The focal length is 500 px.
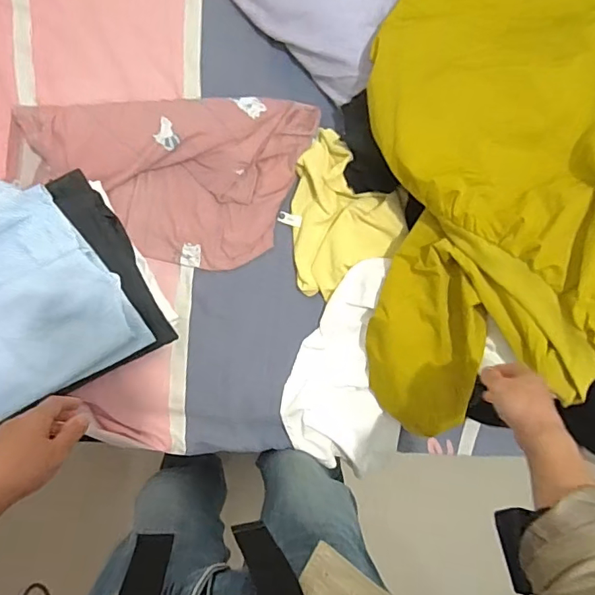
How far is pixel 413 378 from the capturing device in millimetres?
696

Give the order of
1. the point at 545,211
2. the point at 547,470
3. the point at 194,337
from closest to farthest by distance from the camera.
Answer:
the point at 547,470 < the point at 545,211 < the point at 194,337

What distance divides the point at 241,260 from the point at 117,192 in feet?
0.682

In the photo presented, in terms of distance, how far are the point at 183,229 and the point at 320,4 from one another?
1.195 feet

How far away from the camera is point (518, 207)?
0.609 m

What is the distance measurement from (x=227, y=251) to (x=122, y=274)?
160 millimetres

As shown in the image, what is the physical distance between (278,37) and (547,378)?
59.7 cm

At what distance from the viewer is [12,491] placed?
1.295 feet

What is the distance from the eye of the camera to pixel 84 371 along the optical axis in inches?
26.72

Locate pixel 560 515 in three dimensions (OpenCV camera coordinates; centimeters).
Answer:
(19.9, 16.6, 36.4)

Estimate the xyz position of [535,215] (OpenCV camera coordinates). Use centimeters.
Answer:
(28.2, -9.5, 60.0)

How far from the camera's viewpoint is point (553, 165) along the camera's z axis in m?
0.604

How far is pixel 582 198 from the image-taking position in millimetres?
576

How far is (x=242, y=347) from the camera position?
78.0 centimetres

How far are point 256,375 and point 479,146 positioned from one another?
1.465ft

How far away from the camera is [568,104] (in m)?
0.607

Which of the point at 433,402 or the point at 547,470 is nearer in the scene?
the point at 547,470

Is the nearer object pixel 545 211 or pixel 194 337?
pixel 545 211

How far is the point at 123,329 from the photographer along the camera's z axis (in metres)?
0.676

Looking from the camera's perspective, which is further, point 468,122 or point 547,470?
point 468,122

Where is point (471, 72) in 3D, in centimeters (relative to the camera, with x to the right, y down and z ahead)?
(21.4, -27.2, 63.8)

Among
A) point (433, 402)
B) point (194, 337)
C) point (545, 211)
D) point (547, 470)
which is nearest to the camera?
point (547, 470)

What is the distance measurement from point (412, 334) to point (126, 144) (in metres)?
0.500
